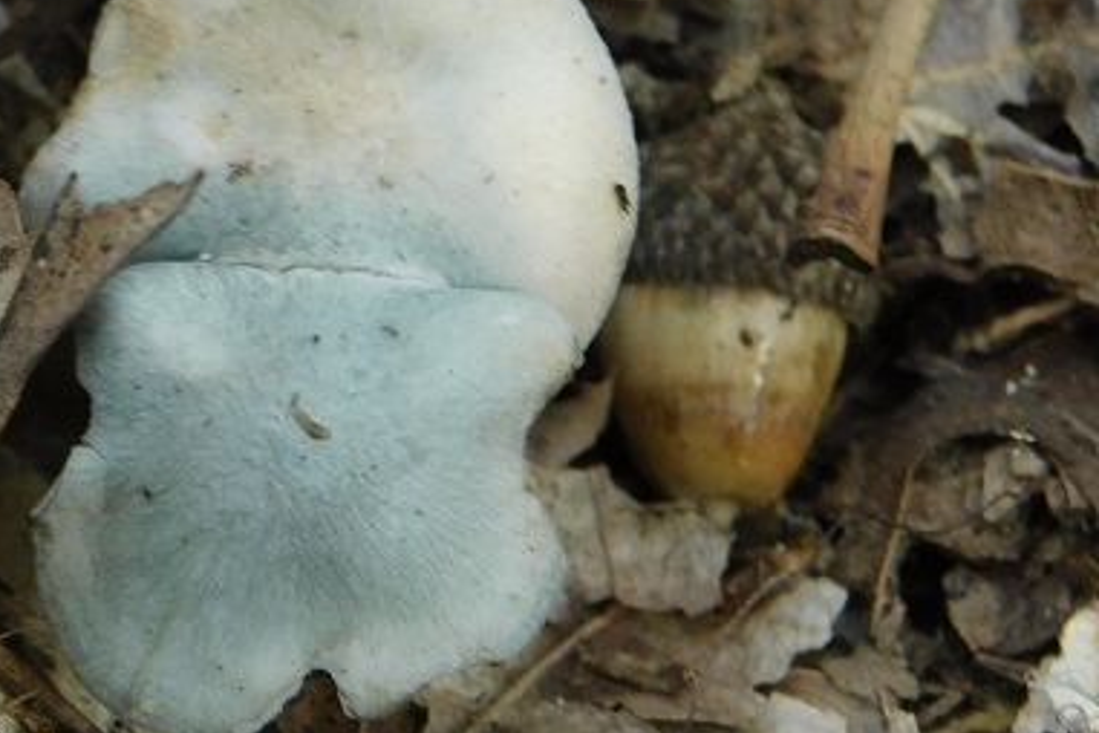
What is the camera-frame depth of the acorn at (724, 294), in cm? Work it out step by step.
Edge pixels: (779, 80), (684, 499)
True span across the view ≈ 2.6 cm
Apparent span = sqrt((779 - 684)^2 + (499 - 80)^2) = 430 px
Focal length ≈ 7670 px
Distance from the camera = focal length * true span / apparent span = 7670 * 2.6 / 430 = 46.4 cm
